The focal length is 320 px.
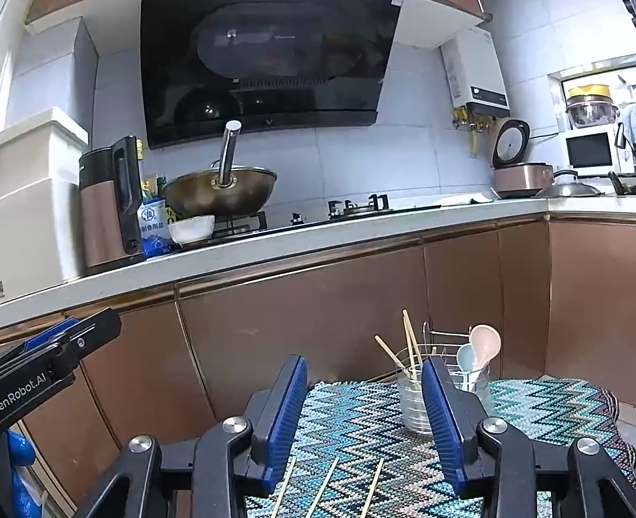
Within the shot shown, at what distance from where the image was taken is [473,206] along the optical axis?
796mm

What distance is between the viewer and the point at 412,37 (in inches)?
48.95

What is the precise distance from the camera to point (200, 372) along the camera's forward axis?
0.600 meters

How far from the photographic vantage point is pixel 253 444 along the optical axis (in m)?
0.075

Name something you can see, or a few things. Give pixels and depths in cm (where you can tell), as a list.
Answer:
- kettle (110, 206): 56.5 cm
- wok (220, 193): 74.9 cm
- zigzag-patterned cloth (357, 427): 50.9 cm
- rice cooker (520, 169): 128.5 cm
- blue spoon (465, 358): 43.0 cm
- clear glass (412, 404)

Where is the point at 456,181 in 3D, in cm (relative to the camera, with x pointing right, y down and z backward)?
(67.6, -39.4, -147.8)

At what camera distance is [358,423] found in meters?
0.517

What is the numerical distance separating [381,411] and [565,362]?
36.08 inches

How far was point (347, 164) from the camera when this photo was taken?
1.287 metres

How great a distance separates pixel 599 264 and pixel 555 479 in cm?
110.8

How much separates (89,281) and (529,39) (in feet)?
7.099

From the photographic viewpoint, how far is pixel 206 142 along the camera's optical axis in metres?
1.094

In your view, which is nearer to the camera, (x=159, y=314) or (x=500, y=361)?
(x=159, y=314)

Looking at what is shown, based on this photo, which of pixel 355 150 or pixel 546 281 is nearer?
pixel 546 281

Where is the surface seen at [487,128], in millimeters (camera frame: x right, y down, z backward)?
(885, -724, -1478)

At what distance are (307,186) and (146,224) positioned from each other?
638 millimetres

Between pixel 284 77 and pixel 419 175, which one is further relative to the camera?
pixel 419 175

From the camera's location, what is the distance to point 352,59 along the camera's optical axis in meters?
0.998
